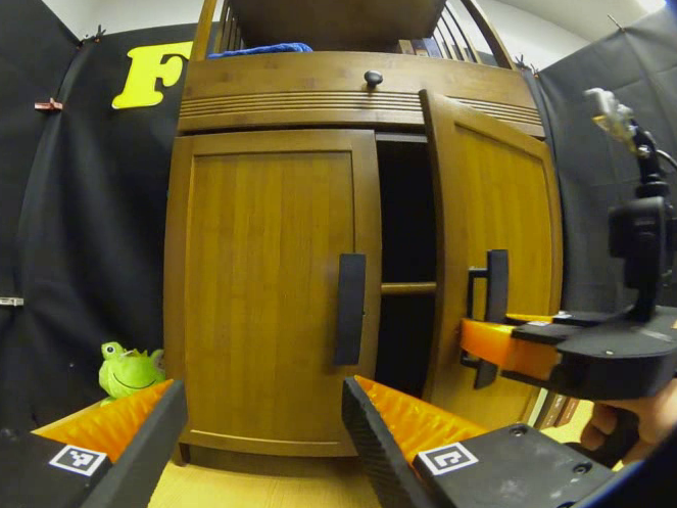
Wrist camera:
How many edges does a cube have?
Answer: Twelve edges.
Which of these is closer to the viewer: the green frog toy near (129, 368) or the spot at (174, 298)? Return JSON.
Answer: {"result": "spot at (174, 298)"}
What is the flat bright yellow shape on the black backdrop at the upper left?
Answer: A letter F.
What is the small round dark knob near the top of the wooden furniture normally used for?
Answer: It is normally gripped to pull something open, such as a drawer.
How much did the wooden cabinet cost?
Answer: Can't tell from the photo.
